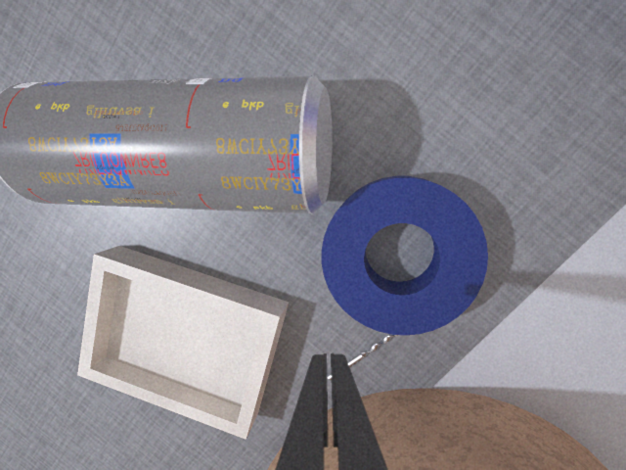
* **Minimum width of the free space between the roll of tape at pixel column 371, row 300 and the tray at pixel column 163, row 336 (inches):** 1
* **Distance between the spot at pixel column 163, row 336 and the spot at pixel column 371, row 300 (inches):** 5
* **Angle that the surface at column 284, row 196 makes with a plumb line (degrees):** 47
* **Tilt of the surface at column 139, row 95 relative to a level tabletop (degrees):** 42
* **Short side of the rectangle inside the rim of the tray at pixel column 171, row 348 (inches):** 2
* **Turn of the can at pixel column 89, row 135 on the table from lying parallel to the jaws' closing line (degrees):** 3
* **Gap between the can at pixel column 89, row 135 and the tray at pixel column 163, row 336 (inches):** 1
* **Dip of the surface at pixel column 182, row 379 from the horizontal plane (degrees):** 1
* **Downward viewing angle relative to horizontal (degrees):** 75
